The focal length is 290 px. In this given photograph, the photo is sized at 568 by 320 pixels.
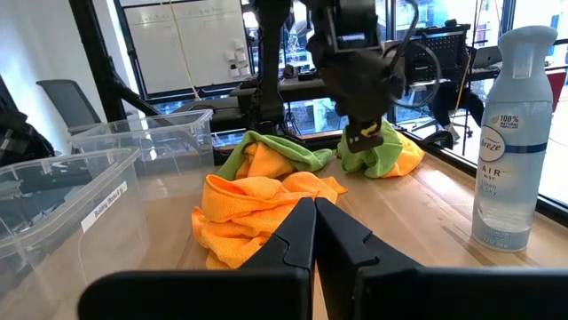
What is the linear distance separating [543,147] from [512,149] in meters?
0.03

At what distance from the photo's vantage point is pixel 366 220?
437 millimetres

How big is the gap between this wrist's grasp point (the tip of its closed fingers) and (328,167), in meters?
0.55

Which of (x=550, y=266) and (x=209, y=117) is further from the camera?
(x=209, y=117)

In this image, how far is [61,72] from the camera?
314.2cm

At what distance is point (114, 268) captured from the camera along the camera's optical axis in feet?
1.09

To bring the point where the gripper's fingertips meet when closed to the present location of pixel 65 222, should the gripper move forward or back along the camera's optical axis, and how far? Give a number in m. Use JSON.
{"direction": "forward", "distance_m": 0.124}

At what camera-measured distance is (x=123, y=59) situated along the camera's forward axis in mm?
3433

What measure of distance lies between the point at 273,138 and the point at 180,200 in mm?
233

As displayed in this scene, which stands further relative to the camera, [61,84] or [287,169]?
[61,84]

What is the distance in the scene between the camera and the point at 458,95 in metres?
2.35

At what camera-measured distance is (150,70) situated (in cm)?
347.7

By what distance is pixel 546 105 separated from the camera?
0.911 ft

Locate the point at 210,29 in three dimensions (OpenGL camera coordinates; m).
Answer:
(-0.913, 1.535, -3.359)

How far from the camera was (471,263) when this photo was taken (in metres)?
0.33

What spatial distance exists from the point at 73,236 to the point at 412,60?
242.8 centimetres

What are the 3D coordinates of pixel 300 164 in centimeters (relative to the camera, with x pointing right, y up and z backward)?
(2.5, -0.6, -62.0)

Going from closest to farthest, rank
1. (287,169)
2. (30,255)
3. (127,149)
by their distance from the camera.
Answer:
(30,255) → (127,149) → (287,169)

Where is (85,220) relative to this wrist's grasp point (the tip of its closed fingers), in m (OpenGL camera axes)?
(-0.204, -0.038, -0.162)

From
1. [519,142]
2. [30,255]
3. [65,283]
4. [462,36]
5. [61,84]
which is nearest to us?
[30,255]

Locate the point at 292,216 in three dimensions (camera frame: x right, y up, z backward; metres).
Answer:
(0.001, -0.017, -0.087)

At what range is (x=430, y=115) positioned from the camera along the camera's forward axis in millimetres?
2628

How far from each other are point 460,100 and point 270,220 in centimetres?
254.6

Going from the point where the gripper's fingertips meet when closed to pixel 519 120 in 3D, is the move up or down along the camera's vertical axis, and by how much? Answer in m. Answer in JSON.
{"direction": "up", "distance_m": 0.059}

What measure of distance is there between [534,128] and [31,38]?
13.867 ft

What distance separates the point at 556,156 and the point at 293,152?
3.17m

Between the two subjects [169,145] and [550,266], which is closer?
[550,266]
